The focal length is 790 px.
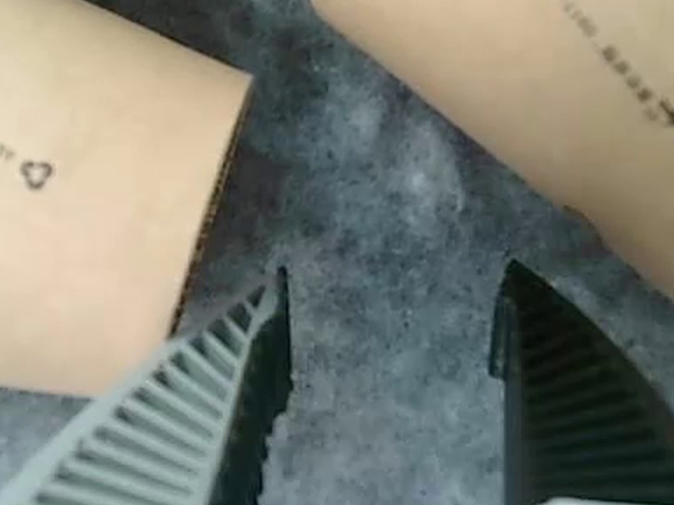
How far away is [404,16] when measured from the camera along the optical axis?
0.101 meters

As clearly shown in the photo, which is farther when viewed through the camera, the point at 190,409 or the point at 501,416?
the point at 501,416

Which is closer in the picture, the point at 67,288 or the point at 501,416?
the point at 67,288

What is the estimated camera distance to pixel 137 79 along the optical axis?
10.0cm

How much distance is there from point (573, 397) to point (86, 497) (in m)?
0.058

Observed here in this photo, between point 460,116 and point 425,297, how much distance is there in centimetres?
5.1

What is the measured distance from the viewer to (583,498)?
0.084 meters

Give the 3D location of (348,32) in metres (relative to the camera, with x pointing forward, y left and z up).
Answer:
(0.114, -0.002, 0.032)

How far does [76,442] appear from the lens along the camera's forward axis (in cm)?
9.1

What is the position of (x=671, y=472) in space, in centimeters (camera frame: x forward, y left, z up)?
(8.6, -3.6, -2.4)

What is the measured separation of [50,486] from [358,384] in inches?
3.02

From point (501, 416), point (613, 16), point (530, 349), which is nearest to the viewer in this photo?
point (613, 16)

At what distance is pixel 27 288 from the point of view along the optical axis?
96 millimetres

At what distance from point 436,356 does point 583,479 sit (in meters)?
0.067

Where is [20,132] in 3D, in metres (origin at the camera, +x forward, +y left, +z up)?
(0.093, 0.037, 0.014)

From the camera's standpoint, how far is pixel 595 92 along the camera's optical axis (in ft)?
0.300

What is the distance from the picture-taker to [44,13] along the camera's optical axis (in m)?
0.099

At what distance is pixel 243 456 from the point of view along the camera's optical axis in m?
0.096

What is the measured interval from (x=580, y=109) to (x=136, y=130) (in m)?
0.054

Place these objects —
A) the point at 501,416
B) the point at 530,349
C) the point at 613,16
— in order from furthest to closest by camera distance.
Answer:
the point at 501,416 → the point at 530,349 → the point at 613,16

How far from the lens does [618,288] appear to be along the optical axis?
15.1 cm

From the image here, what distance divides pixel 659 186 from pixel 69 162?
0.070 metres
